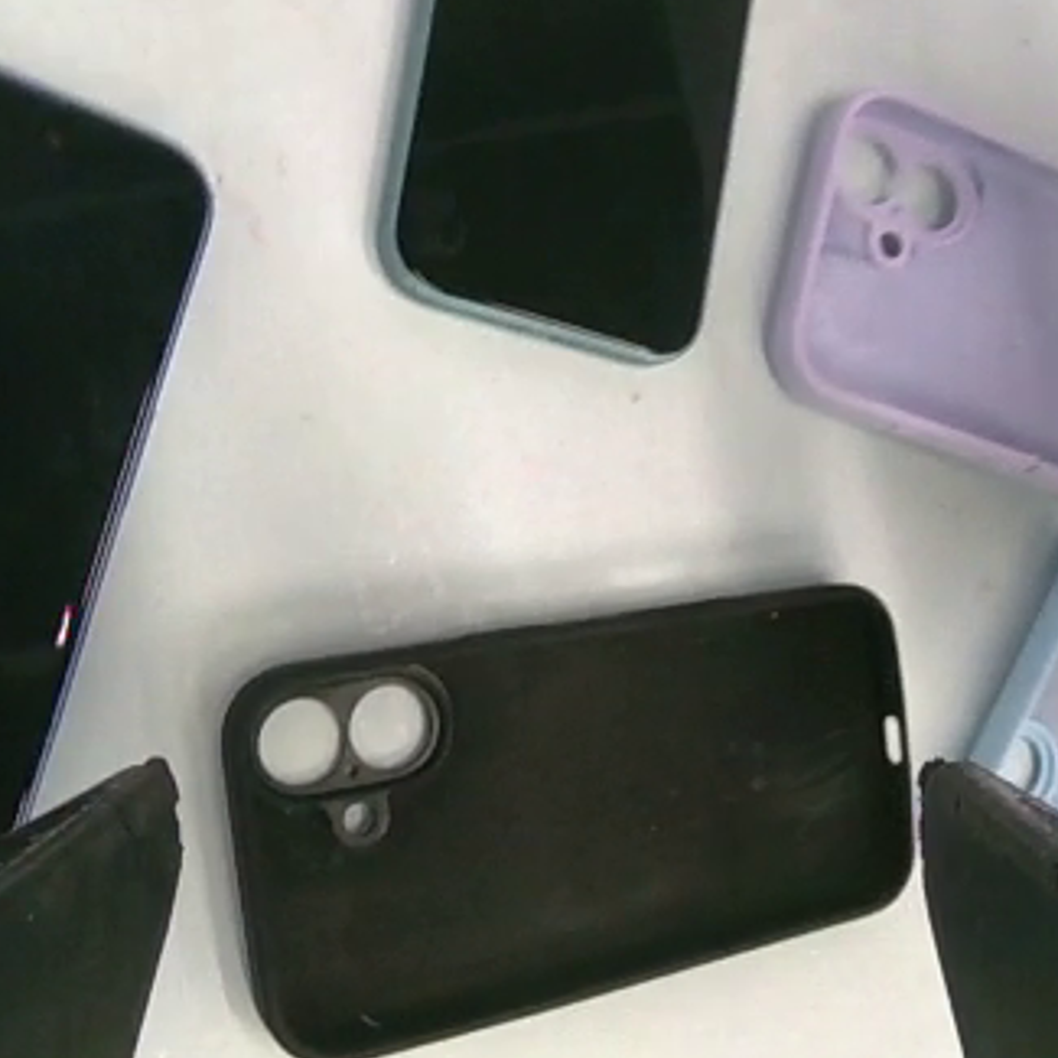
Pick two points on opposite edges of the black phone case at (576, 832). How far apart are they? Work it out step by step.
Physical size: about 7.6 cm
Opposite edges: (544, 628), (601, 991)
Apparent size = sqrt((601 - 544)^2 + (991 - 628)^2) = 367 px
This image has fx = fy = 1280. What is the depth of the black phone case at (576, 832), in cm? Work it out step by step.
Depth = focal length * physical size / apparent size = 1280 * 7.6 / 367 = 26.5 cm
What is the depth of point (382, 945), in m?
0.244
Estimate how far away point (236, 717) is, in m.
0.232
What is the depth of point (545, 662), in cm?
25.8
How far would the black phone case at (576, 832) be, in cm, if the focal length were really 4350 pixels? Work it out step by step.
Depth = focal length * physical size / apparent size = 4350 * 7.6 / 367 = 90.1 cm
